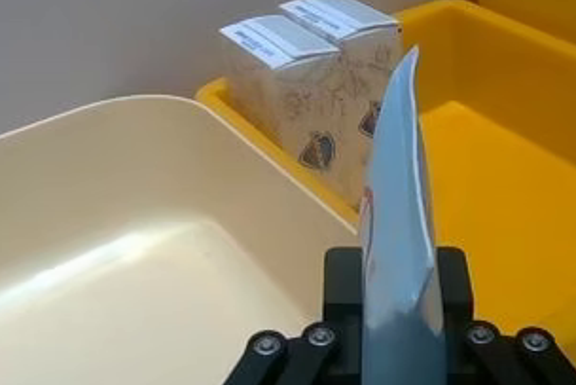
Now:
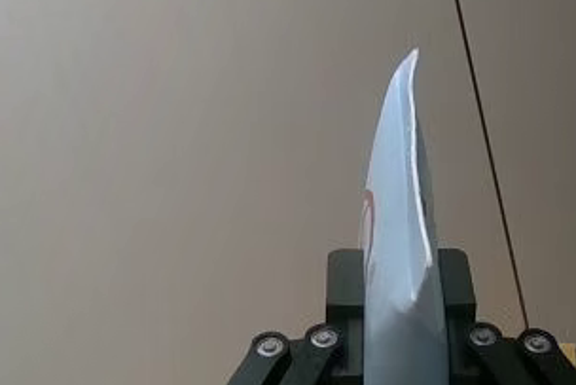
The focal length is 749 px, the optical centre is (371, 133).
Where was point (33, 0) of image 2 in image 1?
out of view
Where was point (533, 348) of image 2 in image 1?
on the gripper
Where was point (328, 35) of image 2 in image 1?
out of view
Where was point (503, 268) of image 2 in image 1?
out of view
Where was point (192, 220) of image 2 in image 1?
out of view
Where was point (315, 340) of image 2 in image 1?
on the gripper
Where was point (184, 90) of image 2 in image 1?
out of view
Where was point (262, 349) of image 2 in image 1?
on the gripper
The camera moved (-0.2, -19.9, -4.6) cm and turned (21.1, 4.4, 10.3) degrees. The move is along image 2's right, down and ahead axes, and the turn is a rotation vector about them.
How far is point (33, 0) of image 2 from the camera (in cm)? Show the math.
Match in image 1: out of view, so can't triangulate
Estimated depth ~ 36.9 cm
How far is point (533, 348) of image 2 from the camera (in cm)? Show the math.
Match in image 1: it moves with the camera, so can't triangulate
Estimated depth ~ 15.5 cm
